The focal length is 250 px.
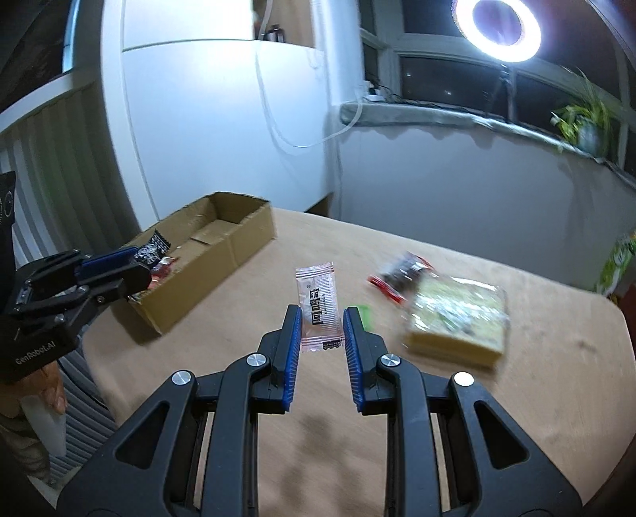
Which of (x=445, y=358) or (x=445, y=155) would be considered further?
(x=445, y=155)

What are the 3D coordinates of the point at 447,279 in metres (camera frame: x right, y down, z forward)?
(0.143, 0.031, 0.245)

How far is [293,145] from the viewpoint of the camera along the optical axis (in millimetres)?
636

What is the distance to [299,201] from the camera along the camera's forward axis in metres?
0.739

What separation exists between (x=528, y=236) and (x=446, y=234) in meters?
0.290

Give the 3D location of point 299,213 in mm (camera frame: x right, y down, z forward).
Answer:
(-38, -73, 467)

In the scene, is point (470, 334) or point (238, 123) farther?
point (238, 123)

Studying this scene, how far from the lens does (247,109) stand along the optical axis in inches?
18.22

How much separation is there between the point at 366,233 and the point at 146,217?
0.377 metres

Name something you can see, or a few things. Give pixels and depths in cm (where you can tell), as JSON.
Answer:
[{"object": "large clear-wrapped yellow pack", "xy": [461, 318]}, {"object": "black packet", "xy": [153, 249], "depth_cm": 13.6}, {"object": "pink-and-white sachet", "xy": [318, 310], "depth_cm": 12.6}]

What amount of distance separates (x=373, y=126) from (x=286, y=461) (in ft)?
2.625

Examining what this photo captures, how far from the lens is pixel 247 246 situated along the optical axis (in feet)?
1.148

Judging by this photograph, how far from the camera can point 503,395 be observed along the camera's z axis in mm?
153

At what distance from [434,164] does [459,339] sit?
0.607 meters

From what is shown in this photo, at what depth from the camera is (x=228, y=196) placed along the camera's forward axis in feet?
1.409

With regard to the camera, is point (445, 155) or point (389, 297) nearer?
point (389, 297)

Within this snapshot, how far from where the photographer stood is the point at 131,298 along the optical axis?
213 mm

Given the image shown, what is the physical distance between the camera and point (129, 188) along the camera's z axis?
0.970ft
